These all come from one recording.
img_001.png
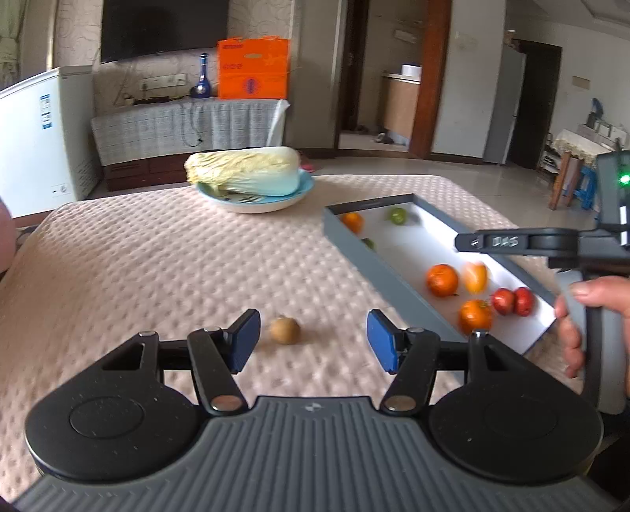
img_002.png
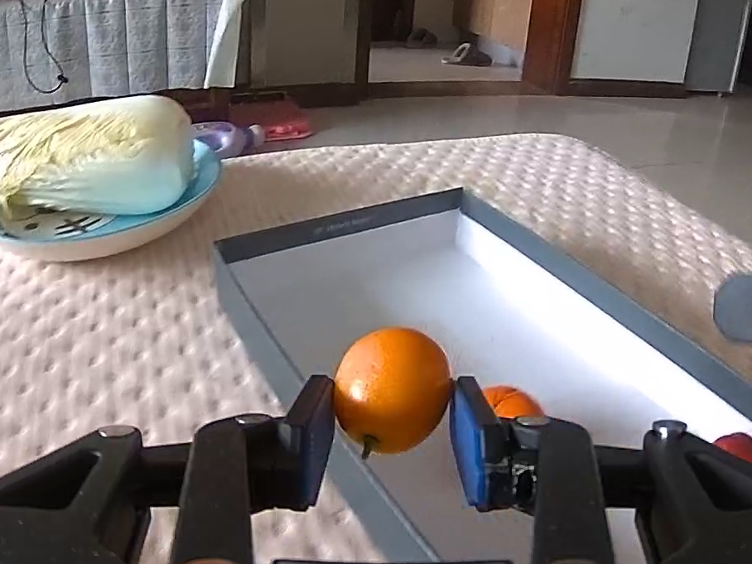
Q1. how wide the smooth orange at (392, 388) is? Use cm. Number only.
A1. 2.8

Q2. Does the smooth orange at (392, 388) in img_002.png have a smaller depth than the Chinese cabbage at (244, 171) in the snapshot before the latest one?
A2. Yes

